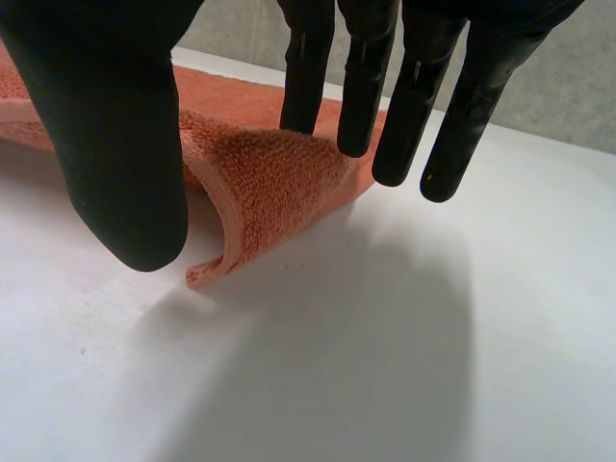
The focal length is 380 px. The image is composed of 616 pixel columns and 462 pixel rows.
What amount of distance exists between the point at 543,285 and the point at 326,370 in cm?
17.1

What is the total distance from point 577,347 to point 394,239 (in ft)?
0.41

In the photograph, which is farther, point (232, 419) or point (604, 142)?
point (604, 142)

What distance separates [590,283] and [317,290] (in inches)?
7.78

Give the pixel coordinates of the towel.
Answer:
(269, 184)

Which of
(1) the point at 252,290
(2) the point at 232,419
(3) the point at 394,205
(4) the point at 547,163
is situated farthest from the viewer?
(4) the point at 547,163

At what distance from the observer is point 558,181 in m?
0.42

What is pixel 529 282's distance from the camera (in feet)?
0.84

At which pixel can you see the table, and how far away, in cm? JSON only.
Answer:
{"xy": [338, 365], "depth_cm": 18.2}

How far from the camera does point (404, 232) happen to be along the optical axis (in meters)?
0.28

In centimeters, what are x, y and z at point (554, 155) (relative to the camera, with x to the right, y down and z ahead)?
(33.5, -9.7, 50.3)

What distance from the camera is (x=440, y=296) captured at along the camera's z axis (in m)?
0.23

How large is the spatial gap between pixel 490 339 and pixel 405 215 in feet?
0.39

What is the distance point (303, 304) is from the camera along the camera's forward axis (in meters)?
0.21

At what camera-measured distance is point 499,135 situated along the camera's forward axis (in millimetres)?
545

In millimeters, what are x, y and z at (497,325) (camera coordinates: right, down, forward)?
(112, 57, 218)

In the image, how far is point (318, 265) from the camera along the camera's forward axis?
0.24m

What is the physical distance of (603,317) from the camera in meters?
0.24

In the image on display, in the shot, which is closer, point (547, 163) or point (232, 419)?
point (232, 419)
